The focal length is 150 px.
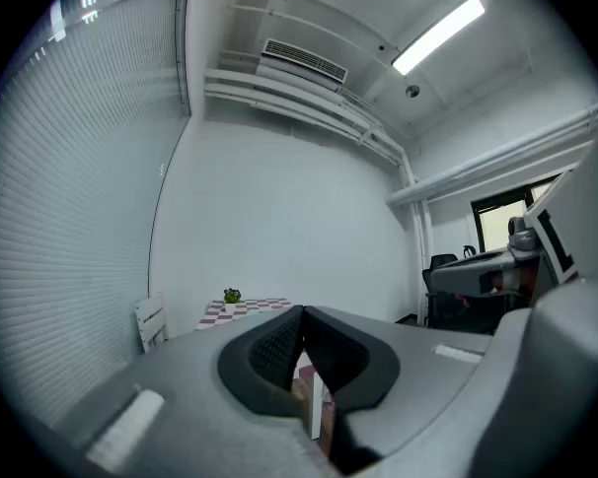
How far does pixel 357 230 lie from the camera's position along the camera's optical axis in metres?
1.807

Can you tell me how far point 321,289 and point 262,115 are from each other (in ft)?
7.228

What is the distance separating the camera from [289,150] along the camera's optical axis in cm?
160.9

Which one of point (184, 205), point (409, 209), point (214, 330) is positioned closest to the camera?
point (214, 330)

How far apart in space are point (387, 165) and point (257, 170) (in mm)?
2432

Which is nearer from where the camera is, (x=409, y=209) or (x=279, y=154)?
(x=279, y=154)

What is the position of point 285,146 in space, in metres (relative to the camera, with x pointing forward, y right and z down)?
(1.599, -0.162, -1.105)

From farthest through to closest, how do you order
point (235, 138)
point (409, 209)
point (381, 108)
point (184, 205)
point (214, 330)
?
point (409, 209), point (381, 108), point (235, 138), point (184, 205), point (214, 330)

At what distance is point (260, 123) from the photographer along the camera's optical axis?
1513mm

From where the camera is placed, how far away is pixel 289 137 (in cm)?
164.0

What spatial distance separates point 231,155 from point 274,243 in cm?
102.0

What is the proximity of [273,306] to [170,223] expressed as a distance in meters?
1.060

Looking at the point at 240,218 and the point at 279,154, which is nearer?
the point at 240,218

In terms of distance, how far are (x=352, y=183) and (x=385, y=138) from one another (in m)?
0.830

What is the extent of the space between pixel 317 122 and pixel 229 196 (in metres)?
1.332

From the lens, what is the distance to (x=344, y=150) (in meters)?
1.984

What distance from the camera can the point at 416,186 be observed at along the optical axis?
1.642 meters

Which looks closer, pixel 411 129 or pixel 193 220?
pixel 193 220

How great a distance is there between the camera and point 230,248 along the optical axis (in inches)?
48.11

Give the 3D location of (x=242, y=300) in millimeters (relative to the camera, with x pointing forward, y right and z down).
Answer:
(1185, -486, 525)

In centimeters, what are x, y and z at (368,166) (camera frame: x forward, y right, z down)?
(214.6, 113.1, -119.3)

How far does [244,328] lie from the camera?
0.074 meters

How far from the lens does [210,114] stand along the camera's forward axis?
1.288 meters
